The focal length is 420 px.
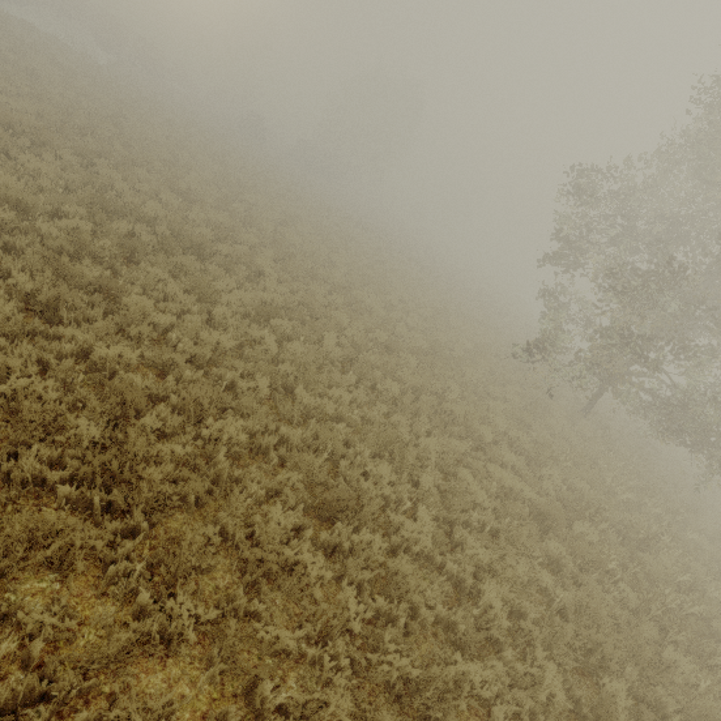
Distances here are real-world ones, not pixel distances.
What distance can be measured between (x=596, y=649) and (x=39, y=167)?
15.6 meters

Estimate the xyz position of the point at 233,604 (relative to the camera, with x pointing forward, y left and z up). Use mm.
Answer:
(4250, 1320, -2542)

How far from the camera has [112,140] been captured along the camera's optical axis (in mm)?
16485

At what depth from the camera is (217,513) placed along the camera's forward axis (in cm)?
535

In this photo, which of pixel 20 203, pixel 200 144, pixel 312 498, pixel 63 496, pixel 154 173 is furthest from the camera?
pixel 200 144

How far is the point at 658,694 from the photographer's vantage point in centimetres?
602

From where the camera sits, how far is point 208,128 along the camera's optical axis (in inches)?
1375

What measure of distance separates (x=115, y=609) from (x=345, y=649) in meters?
2.37

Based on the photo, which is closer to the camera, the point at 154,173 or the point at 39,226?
the point at 39,226

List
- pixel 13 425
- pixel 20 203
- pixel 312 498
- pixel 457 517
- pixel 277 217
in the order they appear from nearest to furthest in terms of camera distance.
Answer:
pixel 13 425 < pixel 312 498 < pixel 457 517 < pixel 20 203 < pixel 277 217

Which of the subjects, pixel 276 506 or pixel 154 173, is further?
pixel 154 173

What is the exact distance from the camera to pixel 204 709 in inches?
141

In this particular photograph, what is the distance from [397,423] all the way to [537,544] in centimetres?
368

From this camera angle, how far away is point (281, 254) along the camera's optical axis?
1533 cm

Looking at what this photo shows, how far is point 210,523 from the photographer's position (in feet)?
16.1

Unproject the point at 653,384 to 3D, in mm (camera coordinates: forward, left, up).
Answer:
(13004, -9309, -786)

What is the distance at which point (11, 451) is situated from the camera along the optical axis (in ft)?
15.0

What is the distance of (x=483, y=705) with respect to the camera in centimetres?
482

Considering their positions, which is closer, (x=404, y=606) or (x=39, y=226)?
(x=404, y=606)

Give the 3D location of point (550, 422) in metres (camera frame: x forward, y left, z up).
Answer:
(14.63, -6.79, -2.23)
